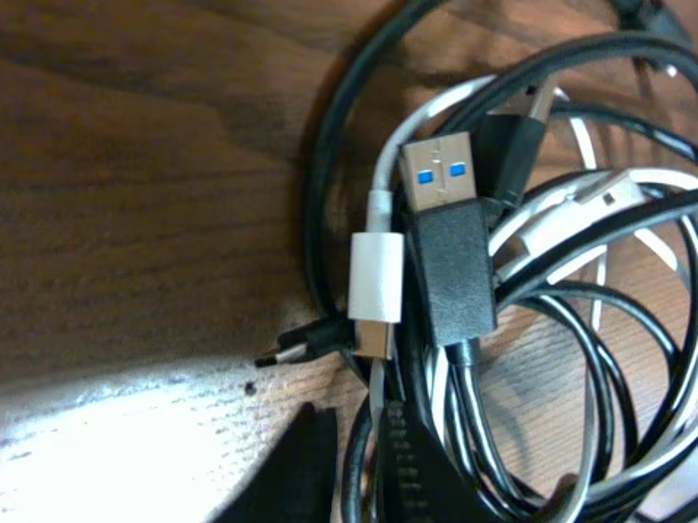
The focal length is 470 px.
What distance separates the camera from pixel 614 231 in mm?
96

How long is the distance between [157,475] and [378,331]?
0.06 meters

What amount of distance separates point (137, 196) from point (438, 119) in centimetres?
6.6

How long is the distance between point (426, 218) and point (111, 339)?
6.2 cm

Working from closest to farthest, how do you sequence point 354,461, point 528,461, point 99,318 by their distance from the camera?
1. point 99,318
2. point 354,461
3. point 528,461

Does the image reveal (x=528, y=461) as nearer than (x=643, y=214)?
No

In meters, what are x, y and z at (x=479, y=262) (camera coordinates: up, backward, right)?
(0.000, -0.088, 0.024)

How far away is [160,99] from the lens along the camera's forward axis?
0.08 m

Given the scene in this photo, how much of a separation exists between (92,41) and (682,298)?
22.5cm

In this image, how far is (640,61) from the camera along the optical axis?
0.456ft

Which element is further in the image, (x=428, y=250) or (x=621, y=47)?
(x=621, y=47)

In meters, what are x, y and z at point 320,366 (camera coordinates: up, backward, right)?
(-0.026, -0.115, -0.007)

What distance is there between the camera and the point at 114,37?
72 millimetres

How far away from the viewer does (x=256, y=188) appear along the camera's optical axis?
0.301ft

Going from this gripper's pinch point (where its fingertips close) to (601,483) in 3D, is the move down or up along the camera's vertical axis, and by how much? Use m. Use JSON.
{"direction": "down", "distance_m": 0.028}

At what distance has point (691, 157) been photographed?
0.15 meters

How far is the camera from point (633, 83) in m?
0.14

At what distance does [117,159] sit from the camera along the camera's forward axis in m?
0.08

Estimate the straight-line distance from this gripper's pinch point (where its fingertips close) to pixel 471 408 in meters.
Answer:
0.03

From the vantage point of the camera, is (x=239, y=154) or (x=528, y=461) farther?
(x=528, y=461)

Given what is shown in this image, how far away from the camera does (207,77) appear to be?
0.08 meters

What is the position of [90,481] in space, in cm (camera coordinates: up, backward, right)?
(-4.4, -9.5, -5.2)

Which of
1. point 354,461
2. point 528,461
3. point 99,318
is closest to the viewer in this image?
point 99,318

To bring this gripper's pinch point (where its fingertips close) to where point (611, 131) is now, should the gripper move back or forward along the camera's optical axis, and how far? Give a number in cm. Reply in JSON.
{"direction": "forward", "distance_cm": 4.8}

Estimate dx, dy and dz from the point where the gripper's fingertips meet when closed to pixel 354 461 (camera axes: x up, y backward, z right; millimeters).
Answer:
(-11, -11, 0)

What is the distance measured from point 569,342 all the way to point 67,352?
0.496 ft

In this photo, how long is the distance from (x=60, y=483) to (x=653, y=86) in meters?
0.19
